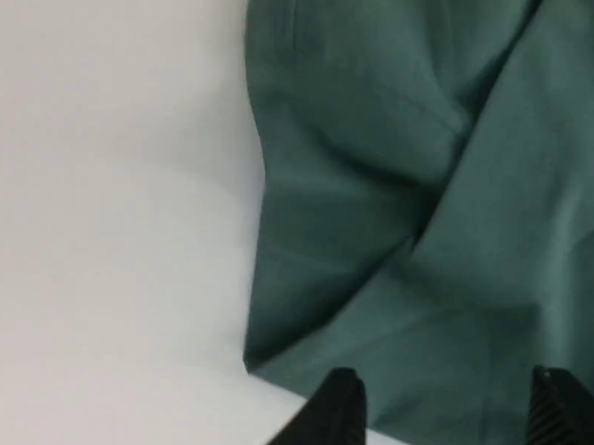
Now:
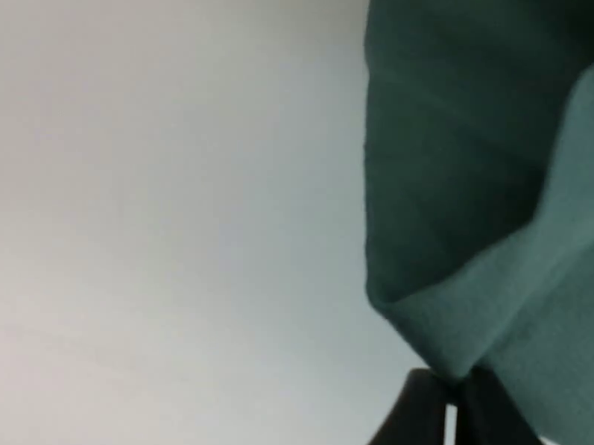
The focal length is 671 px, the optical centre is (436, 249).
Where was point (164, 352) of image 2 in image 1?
out of view
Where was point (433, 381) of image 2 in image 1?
on the gripper
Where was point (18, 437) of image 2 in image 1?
out of view
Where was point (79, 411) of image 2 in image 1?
out of view
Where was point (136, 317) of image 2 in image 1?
out of view
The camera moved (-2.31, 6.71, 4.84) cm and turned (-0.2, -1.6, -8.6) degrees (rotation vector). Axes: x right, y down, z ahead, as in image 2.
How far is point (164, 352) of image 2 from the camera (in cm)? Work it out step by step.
Match in image 1: out of view, so can't triangulate
Estimated depth: about 21.7 cm
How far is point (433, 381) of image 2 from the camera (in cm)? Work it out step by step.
Match in image 1: it moves with the camera, so can't triangulate
Estimated depth: about 10.9 cm
